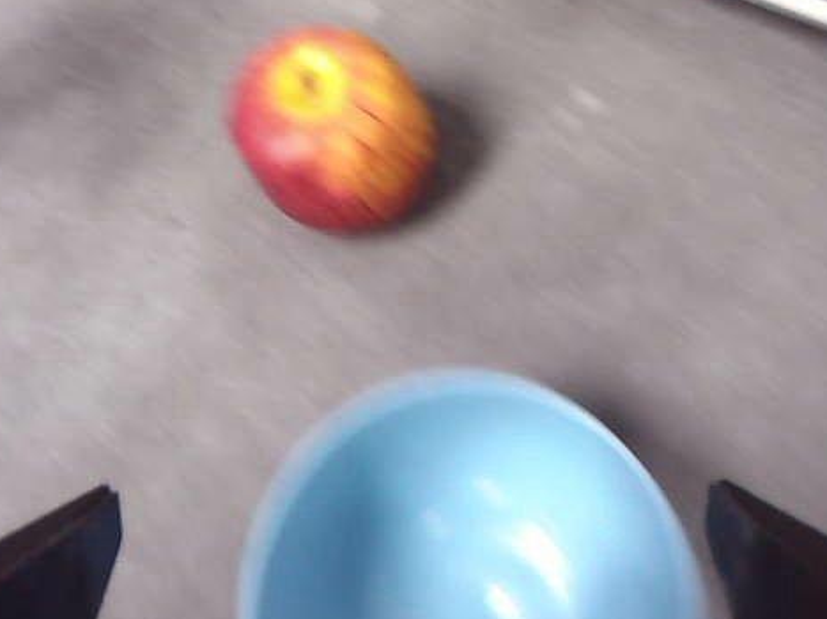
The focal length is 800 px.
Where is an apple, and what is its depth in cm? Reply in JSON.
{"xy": [333, 128], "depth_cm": 28.6}
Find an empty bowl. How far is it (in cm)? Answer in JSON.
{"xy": [473, 570], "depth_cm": 26.1}
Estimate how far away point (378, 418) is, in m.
0.242
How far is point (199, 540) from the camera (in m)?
0.295
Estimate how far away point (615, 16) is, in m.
0.342
